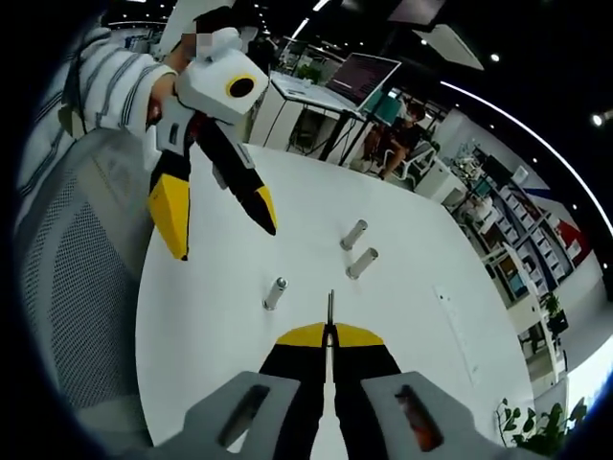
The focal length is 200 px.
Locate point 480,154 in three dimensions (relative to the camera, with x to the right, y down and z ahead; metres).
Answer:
(4.080, -2.013, 3.668)

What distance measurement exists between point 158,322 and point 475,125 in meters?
6.333

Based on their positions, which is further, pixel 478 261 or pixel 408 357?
pixel 478 261

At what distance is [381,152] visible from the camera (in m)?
2.101

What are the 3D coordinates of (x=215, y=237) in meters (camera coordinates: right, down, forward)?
(-0.156, 0.005, 0.278)

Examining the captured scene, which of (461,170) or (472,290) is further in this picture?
(461,170)

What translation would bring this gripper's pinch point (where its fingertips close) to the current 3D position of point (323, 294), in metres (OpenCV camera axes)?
(0.001, 0.029, 0.169)

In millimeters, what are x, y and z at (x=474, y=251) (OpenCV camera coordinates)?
(761, 86, 785)

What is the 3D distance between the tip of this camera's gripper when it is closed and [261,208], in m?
0.113

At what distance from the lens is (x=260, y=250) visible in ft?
0.981

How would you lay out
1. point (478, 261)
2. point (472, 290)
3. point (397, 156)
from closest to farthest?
point (472, 290) → point (478, 261) → point (397, 156)

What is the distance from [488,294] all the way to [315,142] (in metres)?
2.188

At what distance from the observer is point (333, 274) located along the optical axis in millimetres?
330

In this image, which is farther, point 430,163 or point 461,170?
point 461,170

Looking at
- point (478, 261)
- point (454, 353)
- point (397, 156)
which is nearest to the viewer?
point (454, 353)

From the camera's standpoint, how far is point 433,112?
14.816ft

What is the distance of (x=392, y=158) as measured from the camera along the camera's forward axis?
2.045 meters

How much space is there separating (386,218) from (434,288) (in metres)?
0.234

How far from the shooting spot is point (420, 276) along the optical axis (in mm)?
434

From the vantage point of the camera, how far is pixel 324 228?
1.306ft

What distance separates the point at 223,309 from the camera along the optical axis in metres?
0.216

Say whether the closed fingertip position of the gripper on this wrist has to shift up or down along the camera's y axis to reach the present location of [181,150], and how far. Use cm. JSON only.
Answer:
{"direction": "up", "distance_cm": 11.8}

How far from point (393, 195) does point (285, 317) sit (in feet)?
1.950

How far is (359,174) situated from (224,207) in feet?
1.606

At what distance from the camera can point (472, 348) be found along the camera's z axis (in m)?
0.344

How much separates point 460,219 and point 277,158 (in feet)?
12.796

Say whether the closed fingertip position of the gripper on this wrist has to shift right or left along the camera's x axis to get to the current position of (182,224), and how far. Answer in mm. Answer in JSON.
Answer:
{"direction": "left", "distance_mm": 78}
